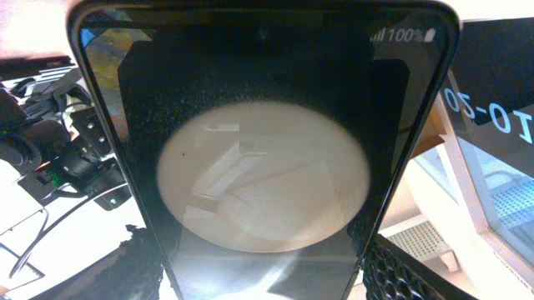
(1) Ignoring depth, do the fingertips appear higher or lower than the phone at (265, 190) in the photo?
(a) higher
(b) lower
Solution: b
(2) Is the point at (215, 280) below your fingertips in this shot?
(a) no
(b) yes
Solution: b
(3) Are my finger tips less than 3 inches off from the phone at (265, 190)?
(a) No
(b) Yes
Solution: b
